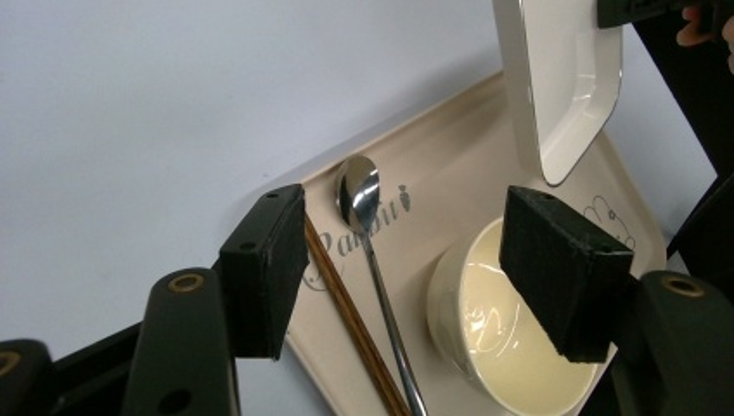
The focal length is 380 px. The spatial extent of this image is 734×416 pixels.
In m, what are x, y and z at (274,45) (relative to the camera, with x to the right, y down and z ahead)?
(-0.065, -0.114, 0.264)

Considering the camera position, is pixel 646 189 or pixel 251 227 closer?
pixel 251 227

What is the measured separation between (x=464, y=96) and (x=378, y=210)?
0.453 ft

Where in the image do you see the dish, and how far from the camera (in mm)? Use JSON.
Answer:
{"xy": [568, 78], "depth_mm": 297}

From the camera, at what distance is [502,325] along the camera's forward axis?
0.296 m

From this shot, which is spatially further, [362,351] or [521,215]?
[362,351]

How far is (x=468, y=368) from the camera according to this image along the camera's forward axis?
0.203 m

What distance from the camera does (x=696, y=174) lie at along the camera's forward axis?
1.579ft

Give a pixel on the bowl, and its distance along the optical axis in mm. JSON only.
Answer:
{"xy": [494, 319], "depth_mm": 293}

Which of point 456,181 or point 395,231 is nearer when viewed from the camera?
point 395,231

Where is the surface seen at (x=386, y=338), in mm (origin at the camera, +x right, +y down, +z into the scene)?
(13, 87, 250)

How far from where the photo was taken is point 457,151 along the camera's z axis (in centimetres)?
31.2

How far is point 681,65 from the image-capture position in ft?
1.705

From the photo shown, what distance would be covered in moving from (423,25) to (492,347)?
10.88 inches

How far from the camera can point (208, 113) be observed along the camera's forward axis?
0.767 feet

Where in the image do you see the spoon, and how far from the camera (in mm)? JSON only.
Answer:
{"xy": [360, 191], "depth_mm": 248}

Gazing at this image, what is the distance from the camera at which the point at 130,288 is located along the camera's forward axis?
19.6 centimetres

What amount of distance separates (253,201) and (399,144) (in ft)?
0.385

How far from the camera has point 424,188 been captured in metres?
0.290

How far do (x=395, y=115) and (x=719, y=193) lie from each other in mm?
459
